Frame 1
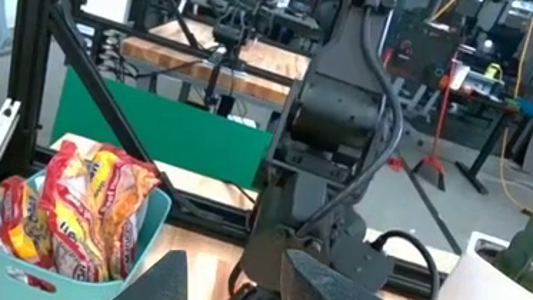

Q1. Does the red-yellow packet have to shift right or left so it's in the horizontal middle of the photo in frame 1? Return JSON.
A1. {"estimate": "right"}

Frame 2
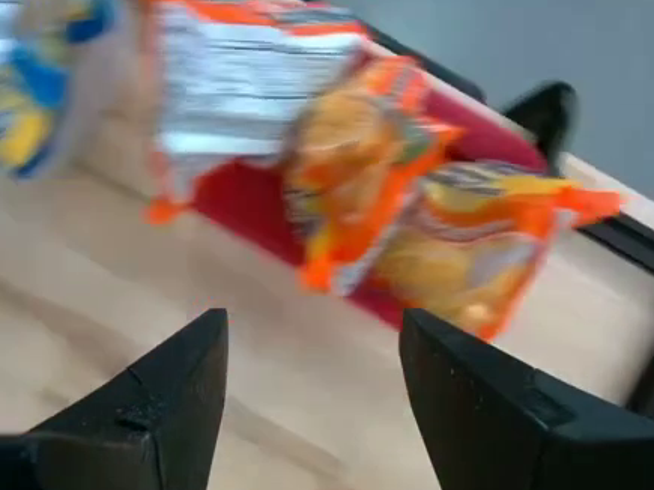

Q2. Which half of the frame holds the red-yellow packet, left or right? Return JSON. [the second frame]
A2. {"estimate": "right"}

